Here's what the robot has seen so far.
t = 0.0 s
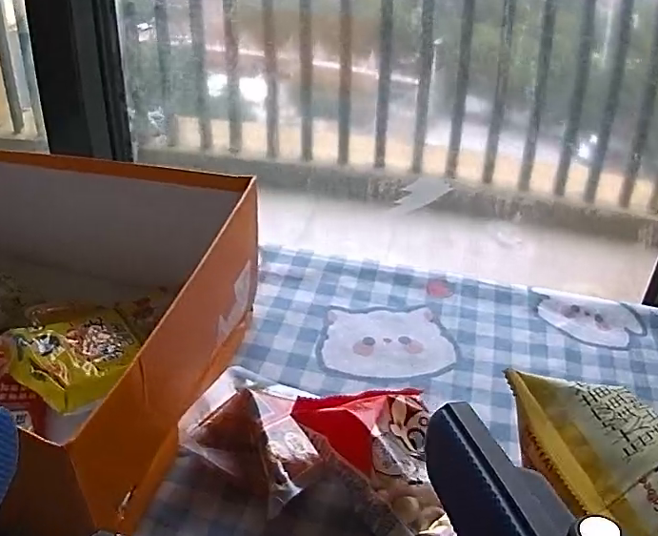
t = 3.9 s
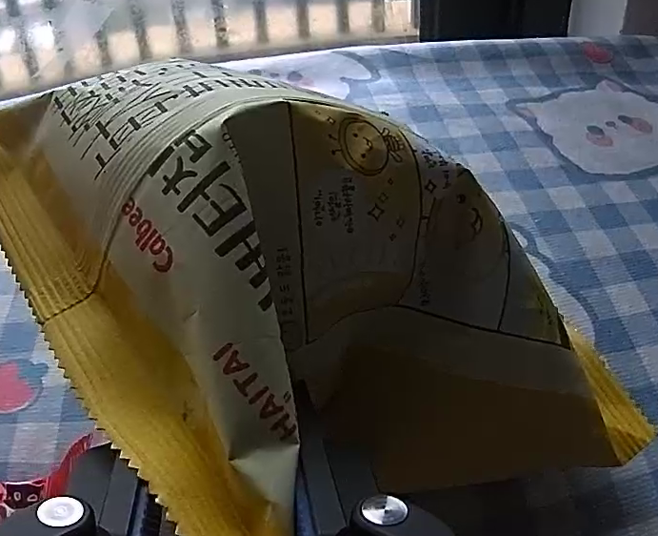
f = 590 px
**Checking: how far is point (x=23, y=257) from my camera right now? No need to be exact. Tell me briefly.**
Point (x=23, y=257) has a depth from the camera of 11cm.

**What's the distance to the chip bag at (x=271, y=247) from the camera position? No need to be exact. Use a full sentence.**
The distance from the camera to the chip bag at (x=271, y=247) is 10cm.

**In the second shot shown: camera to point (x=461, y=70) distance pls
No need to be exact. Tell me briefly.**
The scene depth at point (x=461, y=70) is 31cm.

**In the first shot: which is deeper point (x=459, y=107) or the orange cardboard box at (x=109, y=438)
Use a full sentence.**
Comparing point (x=459, y=107) with the orange cardboard box at (x=109, y=438), the object at greater depth is point (x=459, y=107).

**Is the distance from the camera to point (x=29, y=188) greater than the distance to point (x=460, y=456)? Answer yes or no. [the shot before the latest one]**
Yes

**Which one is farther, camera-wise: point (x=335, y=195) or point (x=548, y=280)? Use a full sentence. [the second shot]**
Of point (x=335, y=195) and point (x=548, y=280), the one sitting further away is point (x=548, y=280).

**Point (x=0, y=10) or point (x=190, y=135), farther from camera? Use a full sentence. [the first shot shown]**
Of point (x=0, y=10) and point (x=190, y=135), the more distant from the viewpoint is point (x=0, y=10).

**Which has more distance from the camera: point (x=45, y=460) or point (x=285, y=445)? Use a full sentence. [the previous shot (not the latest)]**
Looking at point (x=285, y=445) and point (x=45, y=460), the one further back is point (x=285, y=445).

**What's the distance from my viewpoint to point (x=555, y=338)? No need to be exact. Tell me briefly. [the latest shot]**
Point (x=555, y=338) sits 13cm from the camera.

